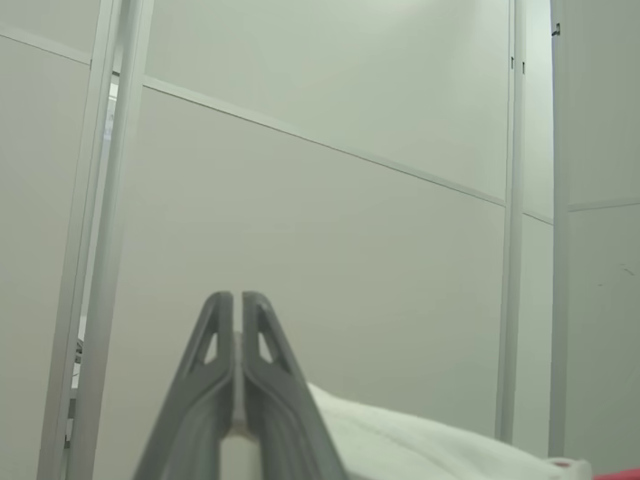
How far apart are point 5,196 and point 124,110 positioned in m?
0.208

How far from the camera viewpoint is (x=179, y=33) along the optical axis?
67.4cm

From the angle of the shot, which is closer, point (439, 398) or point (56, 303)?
point (56, 303)

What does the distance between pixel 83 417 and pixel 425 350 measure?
66.7cm

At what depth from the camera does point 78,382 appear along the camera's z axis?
564 millimetres

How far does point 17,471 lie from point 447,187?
947 mm

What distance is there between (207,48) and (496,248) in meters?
0.778

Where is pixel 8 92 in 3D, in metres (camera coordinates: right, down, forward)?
(-0.403, -0.196, 0.529)

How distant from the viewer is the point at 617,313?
0.872 m

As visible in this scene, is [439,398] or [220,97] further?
[439,398]

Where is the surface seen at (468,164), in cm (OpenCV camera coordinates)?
(32.4, -16.5, 106.1)

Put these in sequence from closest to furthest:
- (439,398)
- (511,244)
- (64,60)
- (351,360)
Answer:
(64,60), (351,360), (439,398), (511,244)

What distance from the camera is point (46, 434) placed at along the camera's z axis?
526mm

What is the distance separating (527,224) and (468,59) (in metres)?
0.399

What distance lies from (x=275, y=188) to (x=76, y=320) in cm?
38.9

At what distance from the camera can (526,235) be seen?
1.104 m

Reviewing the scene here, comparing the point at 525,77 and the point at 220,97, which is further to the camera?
the point at 525,77

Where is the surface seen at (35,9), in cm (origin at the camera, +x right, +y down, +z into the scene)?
(-38.0, -31.4, 55.6)

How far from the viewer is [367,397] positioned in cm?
84.8

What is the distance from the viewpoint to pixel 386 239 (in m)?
0.911

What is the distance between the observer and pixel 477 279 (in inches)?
41.53

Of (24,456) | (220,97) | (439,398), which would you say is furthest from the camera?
(439,398)

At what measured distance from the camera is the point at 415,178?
97.2cm
